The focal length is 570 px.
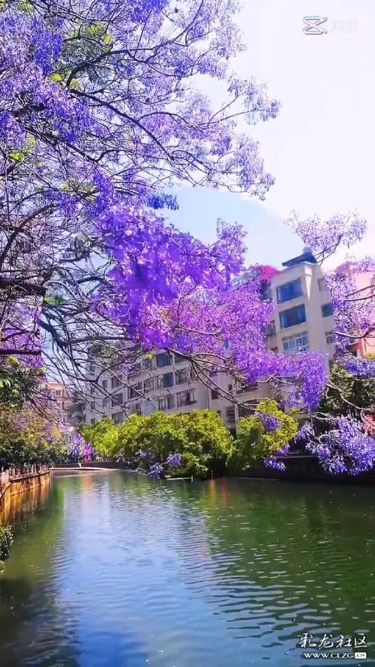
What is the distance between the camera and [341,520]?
11.3 metres

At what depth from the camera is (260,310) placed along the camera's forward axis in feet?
13.9

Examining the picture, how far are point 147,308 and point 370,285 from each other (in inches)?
105

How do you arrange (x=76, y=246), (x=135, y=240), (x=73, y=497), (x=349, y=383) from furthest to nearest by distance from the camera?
1. (x=73, y=497)
2. (x=349, y=383)
3. (x=76, y=246)
4. (x=135, y=240)

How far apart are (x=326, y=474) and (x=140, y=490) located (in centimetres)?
616

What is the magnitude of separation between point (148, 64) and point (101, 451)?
8.38 m

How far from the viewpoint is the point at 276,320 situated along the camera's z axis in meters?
5.10

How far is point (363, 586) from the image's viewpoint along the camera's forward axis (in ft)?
22.0

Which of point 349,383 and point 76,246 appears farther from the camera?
point 349,383

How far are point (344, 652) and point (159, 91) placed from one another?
4.72 metres

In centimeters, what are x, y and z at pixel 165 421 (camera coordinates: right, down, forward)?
(-44, 174, 1123)

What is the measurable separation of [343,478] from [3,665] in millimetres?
14824

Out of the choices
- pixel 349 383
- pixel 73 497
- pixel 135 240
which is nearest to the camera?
pixel 135 240

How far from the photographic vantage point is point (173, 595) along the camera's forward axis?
21.9ft

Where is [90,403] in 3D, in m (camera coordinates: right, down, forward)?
(-0.76, 0.55, 4.45)

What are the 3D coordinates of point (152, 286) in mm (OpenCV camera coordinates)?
(-178, -240, 2906)

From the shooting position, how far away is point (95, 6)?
3.47 m

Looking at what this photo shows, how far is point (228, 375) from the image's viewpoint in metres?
4.07

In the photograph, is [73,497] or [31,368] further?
[73,497]

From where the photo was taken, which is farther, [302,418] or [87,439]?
[87,439]

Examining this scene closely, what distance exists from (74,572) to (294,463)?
12764 millimetres

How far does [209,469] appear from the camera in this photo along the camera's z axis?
63.2ft

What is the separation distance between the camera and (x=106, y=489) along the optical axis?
68.7 ft
